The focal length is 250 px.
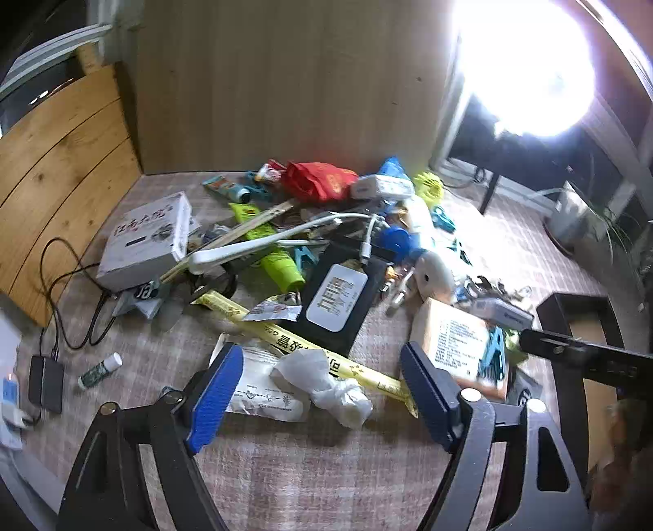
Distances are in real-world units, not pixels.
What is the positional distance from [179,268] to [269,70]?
1.042ft

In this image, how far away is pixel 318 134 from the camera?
1.175ft

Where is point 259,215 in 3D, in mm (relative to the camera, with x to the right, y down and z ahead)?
(-76, -71, 287)

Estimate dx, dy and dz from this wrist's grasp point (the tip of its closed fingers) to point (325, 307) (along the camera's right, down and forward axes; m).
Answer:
(0.003, -0.003, 0.107)

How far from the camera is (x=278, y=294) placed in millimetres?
265

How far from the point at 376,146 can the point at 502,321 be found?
0.320 metres

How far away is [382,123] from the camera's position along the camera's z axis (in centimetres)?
34.2

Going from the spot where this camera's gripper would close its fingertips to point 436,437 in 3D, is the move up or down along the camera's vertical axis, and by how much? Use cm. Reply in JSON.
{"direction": "down", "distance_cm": 2.1}

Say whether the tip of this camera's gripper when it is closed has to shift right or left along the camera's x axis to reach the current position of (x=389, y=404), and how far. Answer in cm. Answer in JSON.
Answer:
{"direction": "right", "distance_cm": 6.3}

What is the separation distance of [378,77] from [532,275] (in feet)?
1.403

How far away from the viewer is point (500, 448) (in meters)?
0.175

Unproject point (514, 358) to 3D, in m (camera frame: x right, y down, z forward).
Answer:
(0.238, 0.104, 0.230)

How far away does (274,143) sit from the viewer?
14.43 inches

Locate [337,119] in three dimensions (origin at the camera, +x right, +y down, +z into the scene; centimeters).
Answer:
(2.3, -24.4, 33.9)

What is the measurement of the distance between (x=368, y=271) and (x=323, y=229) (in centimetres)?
8.1

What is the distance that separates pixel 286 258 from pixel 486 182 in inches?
21.36

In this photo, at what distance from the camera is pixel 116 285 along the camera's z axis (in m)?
0.215

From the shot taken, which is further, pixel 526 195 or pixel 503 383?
pixel 526 195

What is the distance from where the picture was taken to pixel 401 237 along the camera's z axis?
0.950ft

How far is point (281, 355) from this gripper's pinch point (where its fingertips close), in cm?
9.1

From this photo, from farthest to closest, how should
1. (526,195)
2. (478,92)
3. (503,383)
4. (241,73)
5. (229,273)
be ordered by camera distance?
(526,195) > (478,92) > (241,73) > (229,273) > (503,383)

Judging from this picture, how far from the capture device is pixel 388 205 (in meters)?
0.353

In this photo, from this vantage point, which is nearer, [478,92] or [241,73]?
[241,73]

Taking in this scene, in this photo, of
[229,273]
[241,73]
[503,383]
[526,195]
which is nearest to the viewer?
[503,383]

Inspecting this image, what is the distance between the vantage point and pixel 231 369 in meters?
0.097

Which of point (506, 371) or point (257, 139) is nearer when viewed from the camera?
point (506, 371)

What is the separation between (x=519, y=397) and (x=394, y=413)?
0.559 feet
